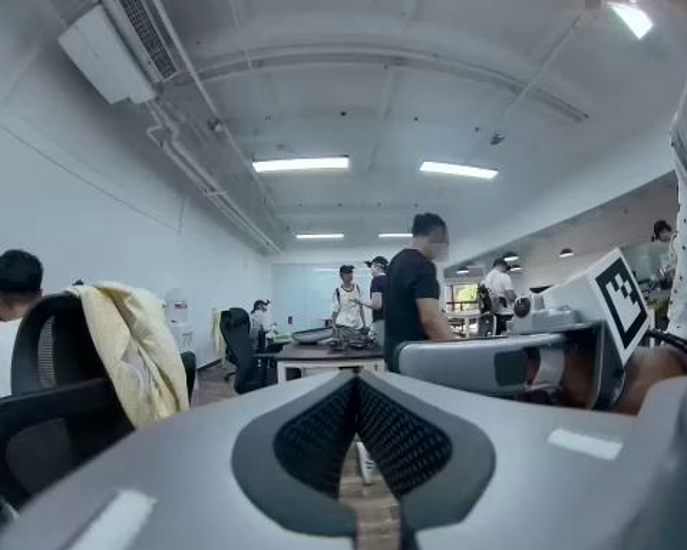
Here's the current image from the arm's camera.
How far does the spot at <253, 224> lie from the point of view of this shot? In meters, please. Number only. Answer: 4.216
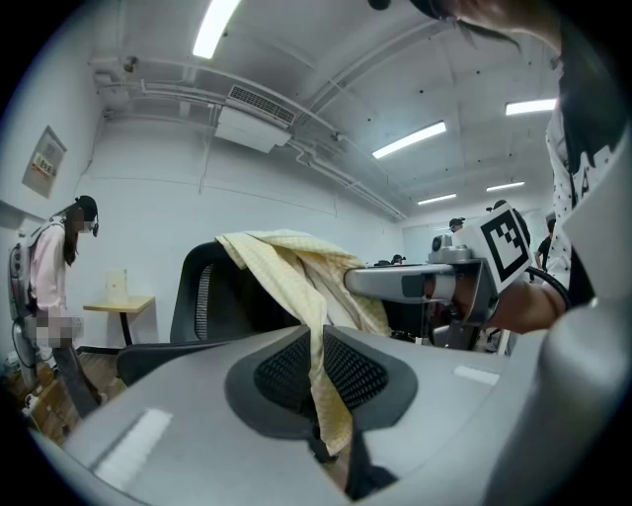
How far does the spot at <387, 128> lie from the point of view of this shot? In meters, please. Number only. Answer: 2.342
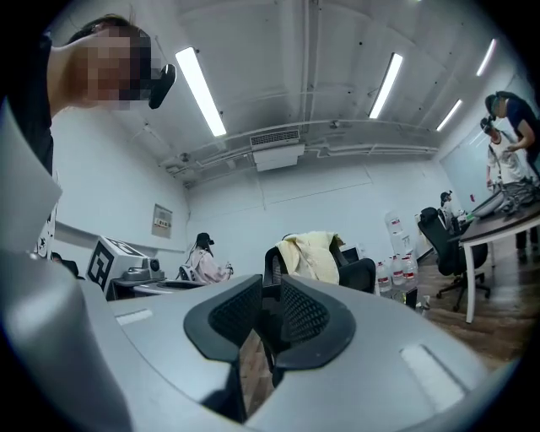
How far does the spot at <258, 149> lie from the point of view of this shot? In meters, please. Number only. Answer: 2.214
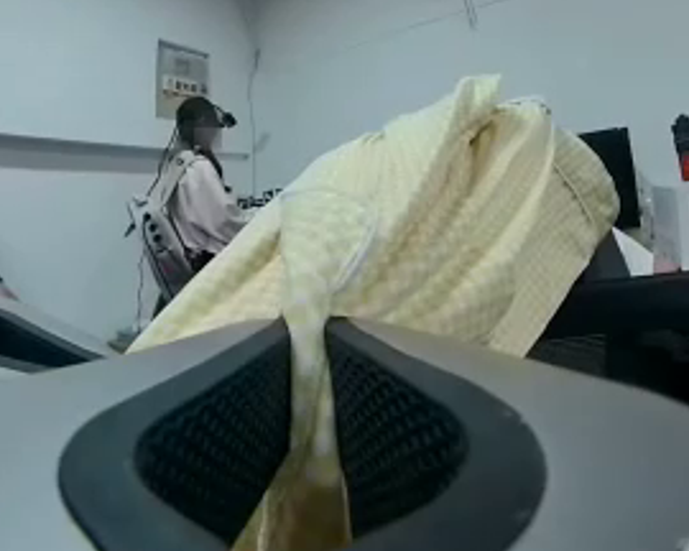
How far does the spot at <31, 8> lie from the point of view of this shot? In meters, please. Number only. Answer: 1.372
